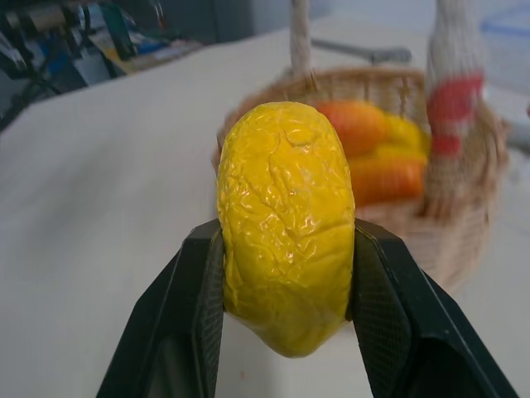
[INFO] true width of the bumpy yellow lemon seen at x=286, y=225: 3.3 cm
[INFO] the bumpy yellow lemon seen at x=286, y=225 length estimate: 7.0 cm
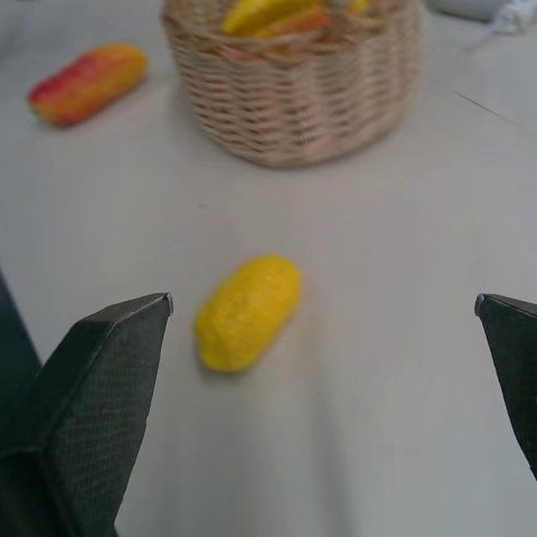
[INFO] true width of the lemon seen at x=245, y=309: 4.2 cm
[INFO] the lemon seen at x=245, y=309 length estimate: 7.7 cm
